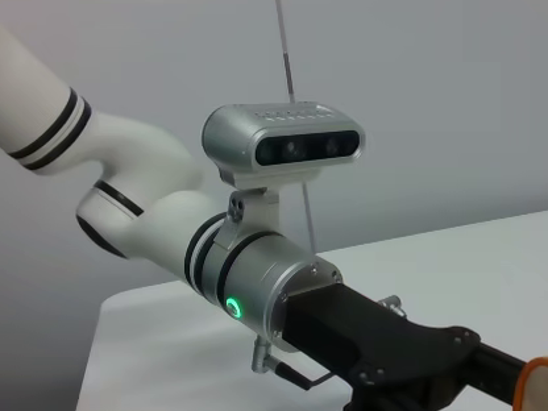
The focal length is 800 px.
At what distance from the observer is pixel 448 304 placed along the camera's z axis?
2.146 ft

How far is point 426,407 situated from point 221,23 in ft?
1.69

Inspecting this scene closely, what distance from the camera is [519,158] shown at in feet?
2.83

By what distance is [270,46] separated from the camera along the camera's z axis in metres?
0.81

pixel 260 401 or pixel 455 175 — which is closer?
pixel 260 401

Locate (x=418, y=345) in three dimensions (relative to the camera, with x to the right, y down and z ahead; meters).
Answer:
(0.072, 0.070, 0.395)

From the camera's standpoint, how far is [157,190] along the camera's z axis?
0.54 meters

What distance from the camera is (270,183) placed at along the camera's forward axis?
0.46 m

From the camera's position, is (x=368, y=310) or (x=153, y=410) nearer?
(x=368, y=310)

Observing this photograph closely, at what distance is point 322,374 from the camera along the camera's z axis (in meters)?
0.57

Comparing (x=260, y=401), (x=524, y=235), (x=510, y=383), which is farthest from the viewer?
(x=524, y=235)

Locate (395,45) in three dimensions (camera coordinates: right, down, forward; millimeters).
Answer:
(126, -166, 822)

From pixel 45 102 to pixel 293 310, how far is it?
202 mm

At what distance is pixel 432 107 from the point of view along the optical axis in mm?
840

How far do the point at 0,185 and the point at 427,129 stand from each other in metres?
0.43

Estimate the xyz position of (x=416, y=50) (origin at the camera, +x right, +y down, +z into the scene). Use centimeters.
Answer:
(14.9, -16.2, 82.5)

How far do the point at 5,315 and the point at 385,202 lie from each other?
1.337 feet

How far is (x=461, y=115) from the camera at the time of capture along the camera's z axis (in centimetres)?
84.5

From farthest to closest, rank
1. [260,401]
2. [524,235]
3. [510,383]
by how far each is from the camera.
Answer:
[524,235] → [260,401] → [510,383]

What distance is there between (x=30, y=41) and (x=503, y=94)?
18.88 inches

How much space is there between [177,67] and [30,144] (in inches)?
12.61

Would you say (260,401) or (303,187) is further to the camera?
(303,187)

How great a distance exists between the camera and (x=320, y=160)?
0.45 metres
